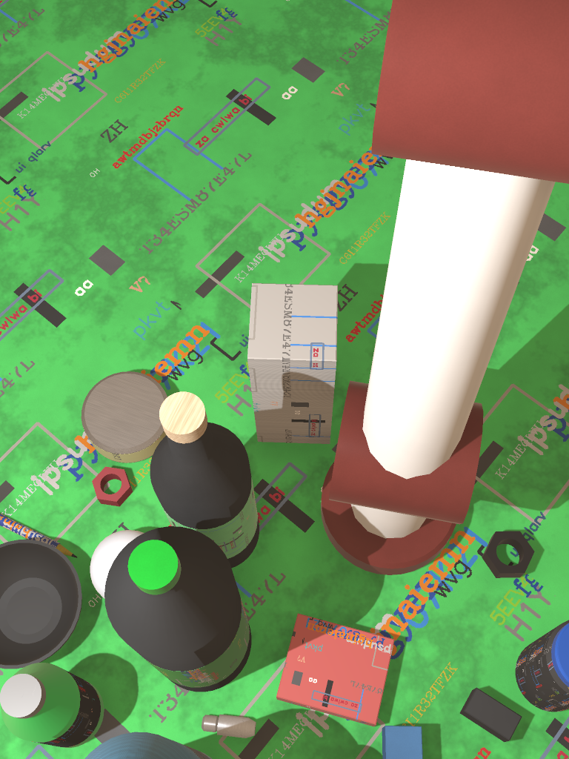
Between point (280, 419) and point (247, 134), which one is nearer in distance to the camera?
point (280, 419)

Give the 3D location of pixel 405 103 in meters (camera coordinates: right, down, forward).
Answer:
(0.049, -0.112, 0.385)

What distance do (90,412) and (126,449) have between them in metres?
0.052

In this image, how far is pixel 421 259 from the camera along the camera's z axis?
1.617 feet

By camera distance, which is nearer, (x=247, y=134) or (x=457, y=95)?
(x=457, y=95)

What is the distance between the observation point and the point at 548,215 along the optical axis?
102.4 cm

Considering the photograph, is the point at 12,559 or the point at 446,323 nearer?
the point at 446,323

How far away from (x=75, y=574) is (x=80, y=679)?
0.093 metres

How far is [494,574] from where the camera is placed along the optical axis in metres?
0.866

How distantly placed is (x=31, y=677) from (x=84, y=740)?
0.490ft

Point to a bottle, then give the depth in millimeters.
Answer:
(180, 607), 593 millimeters

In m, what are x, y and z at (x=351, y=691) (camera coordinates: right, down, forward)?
(0.057, 0.265, 0.806)

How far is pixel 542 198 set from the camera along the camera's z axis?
0.451 metres

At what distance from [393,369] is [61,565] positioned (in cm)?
41.5

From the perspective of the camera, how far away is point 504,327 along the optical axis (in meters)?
0.970

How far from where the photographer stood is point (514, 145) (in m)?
0.392

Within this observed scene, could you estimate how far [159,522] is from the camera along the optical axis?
89.5 cm

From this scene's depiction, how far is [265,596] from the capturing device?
0.865m
